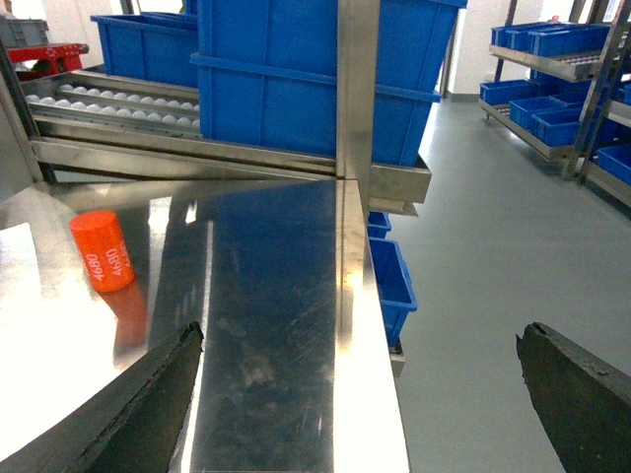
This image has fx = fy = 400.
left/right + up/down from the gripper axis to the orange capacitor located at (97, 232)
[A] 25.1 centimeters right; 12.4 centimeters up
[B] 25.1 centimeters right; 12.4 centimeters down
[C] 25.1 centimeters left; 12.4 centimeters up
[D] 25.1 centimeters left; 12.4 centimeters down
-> [D] 25.1 centimeters left; 12.4 centimeters down
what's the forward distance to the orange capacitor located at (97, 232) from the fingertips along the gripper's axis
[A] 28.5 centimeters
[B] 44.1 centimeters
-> [A] 28.5 centimeters
